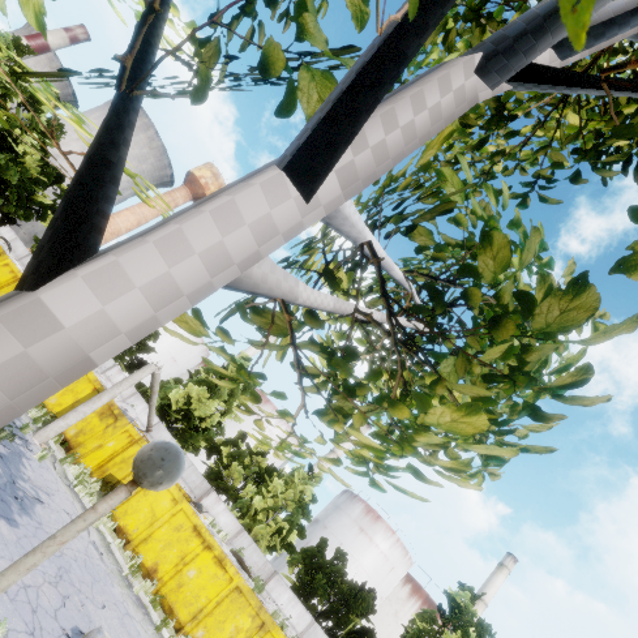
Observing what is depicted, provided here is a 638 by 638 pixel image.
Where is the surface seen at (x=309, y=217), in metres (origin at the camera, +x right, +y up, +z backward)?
(-0.02, 0.29, -1.24)

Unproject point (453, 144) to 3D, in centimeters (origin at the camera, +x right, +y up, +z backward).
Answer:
(126, 161, -396)

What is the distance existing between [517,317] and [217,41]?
229 cm

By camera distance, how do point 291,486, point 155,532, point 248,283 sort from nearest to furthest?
point 248,283
point 155,532
point 291,486

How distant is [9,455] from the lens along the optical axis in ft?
38.3

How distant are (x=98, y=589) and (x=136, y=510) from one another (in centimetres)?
572

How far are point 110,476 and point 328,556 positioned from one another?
3597 cm

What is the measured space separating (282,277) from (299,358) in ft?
1.51

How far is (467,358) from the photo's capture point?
1.91 metres

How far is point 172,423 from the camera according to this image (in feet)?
90.6

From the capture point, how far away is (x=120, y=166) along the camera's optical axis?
4.15ft

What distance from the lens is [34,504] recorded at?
430 inches

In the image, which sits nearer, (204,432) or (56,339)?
(56,339)

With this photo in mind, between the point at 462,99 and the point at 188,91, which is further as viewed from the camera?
the point at 188,91

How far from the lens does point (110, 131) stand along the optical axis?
4.17 feet

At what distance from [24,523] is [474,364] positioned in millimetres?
11378

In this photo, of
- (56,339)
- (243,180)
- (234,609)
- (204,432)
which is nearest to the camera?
(56,339)

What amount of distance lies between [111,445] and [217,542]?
6737 mm

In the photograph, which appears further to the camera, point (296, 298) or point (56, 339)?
point (296, 298)

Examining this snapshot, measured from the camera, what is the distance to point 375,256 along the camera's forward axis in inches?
66.8

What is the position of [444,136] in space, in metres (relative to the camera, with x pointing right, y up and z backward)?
(0.64, 0.91, -2.14)

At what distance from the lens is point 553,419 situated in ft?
6.61

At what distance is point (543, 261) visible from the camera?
9.71 feet
